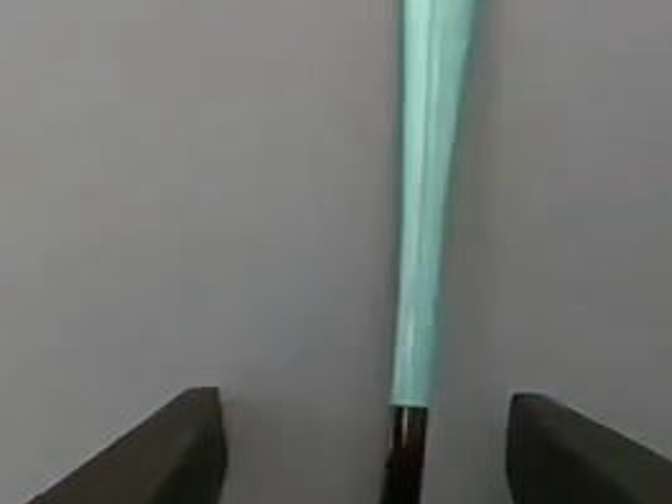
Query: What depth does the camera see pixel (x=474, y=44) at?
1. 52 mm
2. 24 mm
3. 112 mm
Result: 3
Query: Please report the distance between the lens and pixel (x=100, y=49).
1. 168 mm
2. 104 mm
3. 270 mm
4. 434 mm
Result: 2
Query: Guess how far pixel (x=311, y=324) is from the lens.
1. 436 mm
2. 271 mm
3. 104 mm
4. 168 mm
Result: 3
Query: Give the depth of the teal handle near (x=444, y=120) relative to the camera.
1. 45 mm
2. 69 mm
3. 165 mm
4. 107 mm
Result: 4
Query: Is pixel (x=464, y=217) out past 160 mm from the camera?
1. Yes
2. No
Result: 2
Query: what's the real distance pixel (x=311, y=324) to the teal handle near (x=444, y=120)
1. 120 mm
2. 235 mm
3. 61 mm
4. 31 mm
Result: 4
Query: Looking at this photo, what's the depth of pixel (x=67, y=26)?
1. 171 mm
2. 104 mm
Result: 2
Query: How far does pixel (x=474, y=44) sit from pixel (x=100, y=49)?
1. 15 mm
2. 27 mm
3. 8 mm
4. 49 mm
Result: 4
